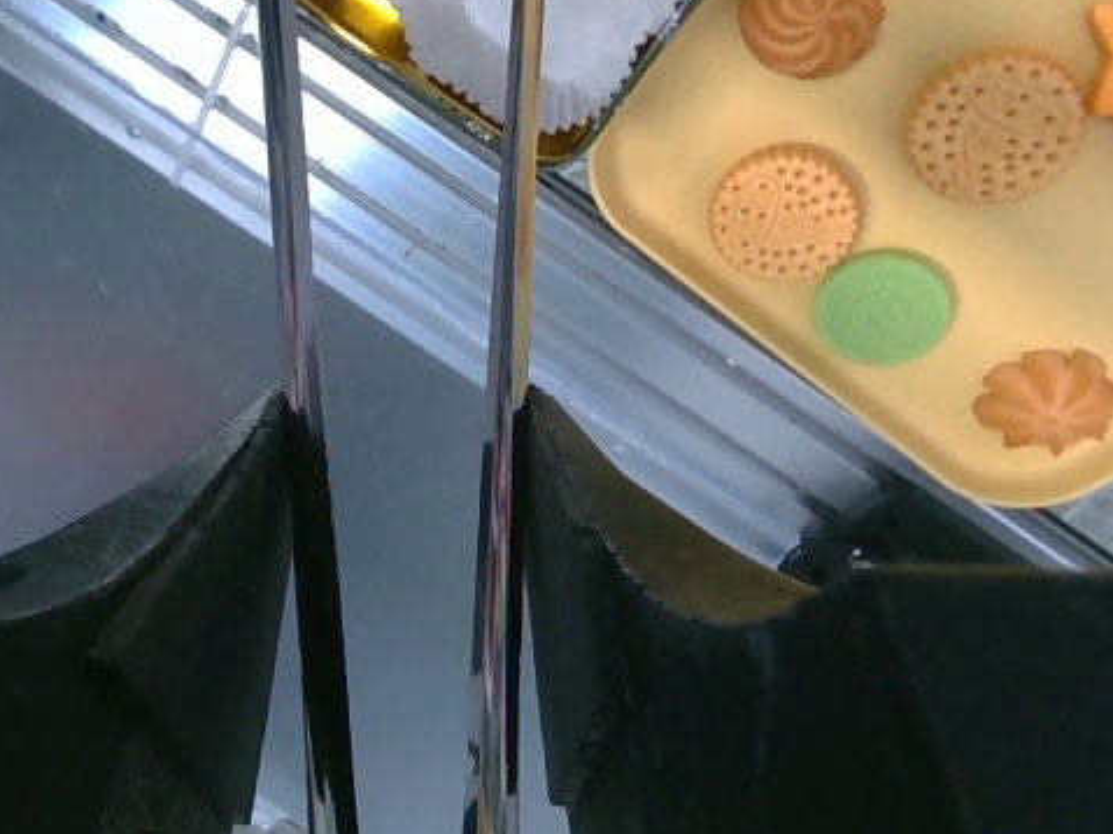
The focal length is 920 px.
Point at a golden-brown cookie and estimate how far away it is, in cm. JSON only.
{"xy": [1053, 397], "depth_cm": 30.8}
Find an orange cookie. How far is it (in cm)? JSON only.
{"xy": [783, 210], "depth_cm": 30.3}
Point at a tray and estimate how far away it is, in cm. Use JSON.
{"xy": [1053, 269], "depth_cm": 29.7}
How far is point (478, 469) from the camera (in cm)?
41.5
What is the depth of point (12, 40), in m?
0.370
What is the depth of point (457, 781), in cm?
54.9
